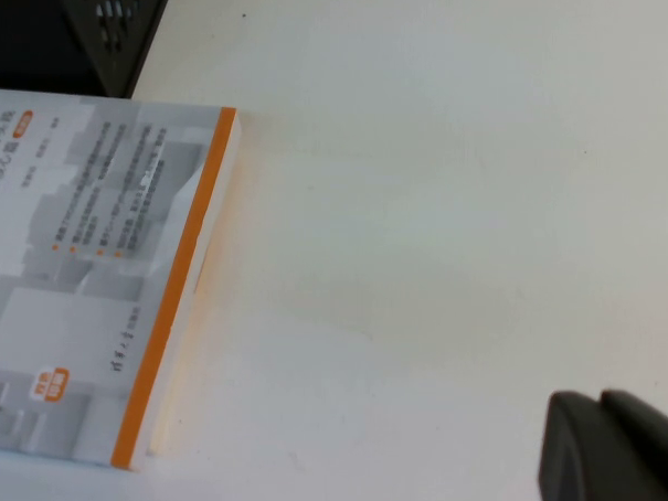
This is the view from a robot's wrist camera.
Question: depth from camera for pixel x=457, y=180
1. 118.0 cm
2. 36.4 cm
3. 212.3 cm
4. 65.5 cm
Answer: 2

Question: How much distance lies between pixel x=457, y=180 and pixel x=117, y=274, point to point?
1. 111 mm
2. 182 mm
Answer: 2

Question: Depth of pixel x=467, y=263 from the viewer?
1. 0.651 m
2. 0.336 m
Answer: 2

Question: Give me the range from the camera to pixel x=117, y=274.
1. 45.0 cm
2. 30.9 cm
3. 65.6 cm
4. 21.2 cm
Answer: 2

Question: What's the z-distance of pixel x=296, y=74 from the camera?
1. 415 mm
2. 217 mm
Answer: 1

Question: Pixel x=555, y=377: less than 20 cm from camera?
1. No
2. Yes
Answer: 1

